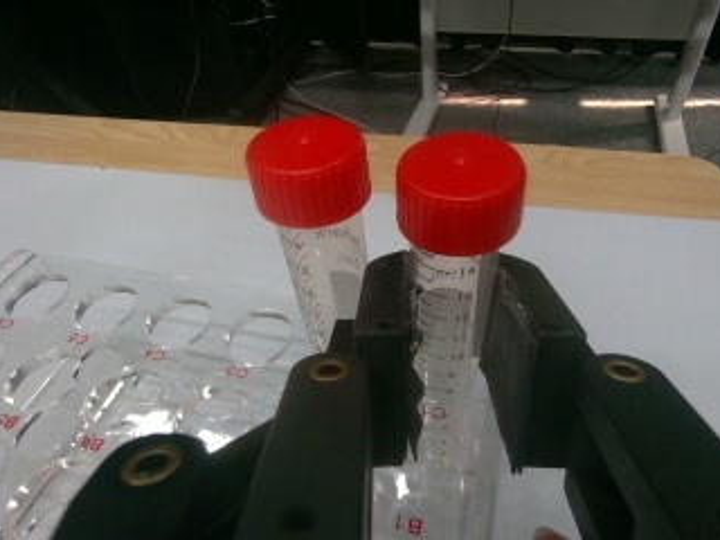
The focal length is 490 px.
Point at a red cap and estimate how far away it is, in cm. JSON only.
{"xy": [307, 156], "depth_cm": 8.0}
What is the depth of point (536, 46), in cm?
190.0
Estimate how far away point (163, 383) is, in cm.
12.0
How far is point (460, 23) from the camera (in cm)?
147.8
